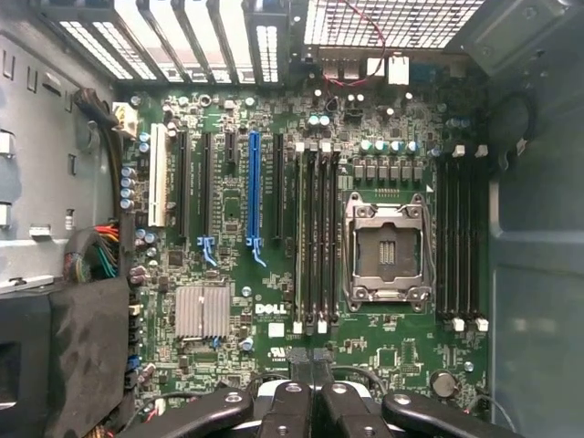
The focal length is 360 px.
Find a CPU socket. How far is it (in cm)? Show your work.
Location: (384, 255)
Edges: (387, 203), (387, 302)
Apparent span = 302 - 203 = 99 px
Physical span ≈ 8.6 cm
Depth = focal length * physical span / apparent span = 360 * 8.6 / 99 = 31.3 cm
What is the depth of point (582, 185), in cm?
22.4
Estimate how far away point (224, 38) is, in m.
0.24
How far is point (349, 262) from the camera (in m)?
0.31
